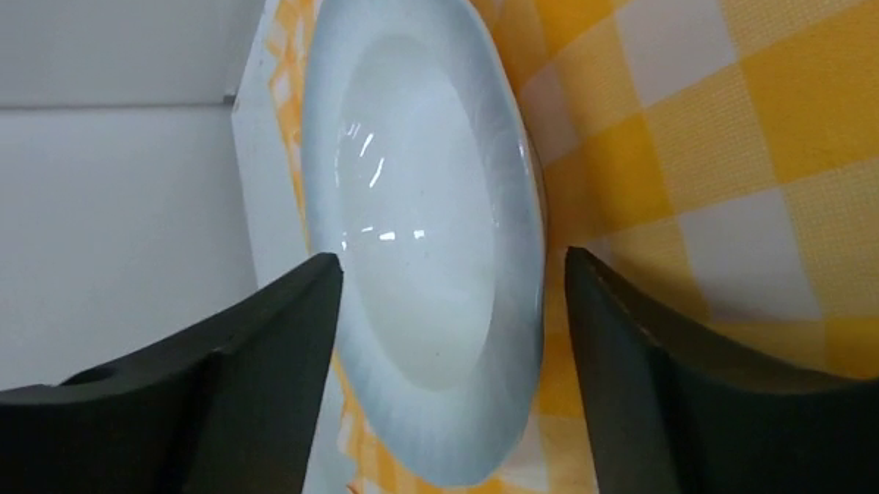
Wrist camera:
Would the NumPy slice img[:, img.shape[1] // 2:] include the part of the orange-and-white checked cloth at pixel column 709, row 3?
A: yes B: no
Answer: A: yes
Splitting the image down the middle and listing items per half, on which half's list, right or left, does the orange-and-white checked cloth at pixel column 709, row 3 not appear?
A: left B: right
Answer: A: left
